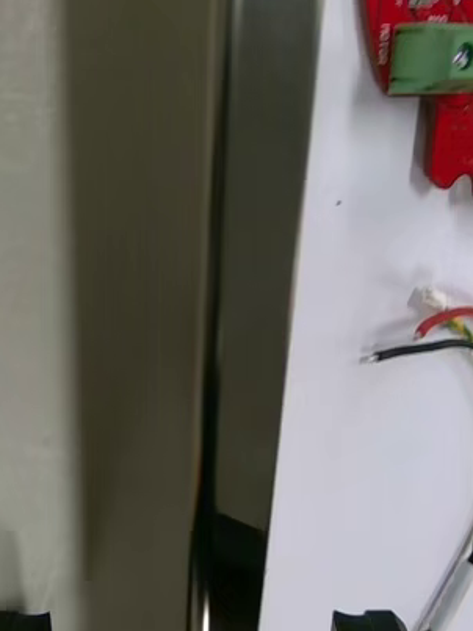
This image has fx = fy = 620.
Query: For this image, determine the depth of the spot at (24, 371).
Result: Approximately 9.0 cm.
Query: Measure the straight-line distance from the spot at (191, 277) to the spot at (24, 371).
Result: Approximately 3.0 cm.
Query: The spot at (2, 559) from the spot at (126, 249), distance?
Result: Approximately 5.5 cm.
